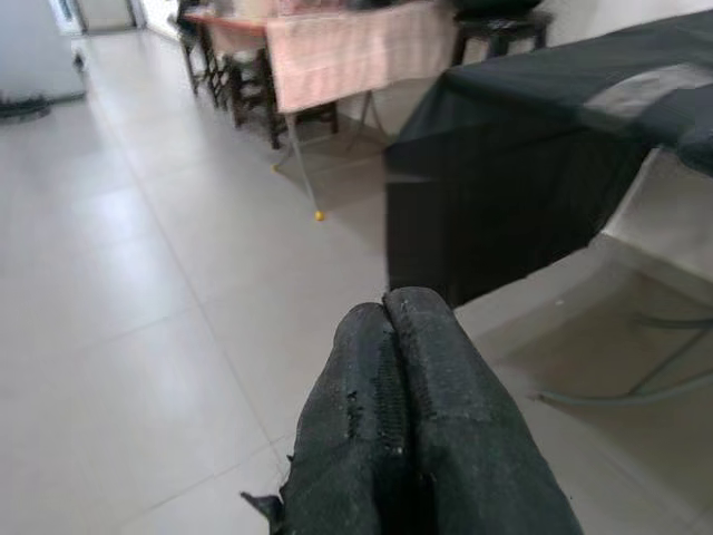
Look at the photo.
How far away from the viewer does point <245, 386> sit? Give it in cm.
Approximately 108 centimetres.
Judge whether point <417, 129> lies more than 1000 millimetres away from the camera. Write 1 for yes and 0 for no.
0
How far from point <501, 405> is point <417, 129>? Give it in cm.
approx 61 centimetres
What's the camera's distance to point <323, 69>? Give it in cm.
117 centimetres from the camera.
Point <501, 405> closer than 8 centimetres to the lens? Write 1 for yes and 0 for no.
1
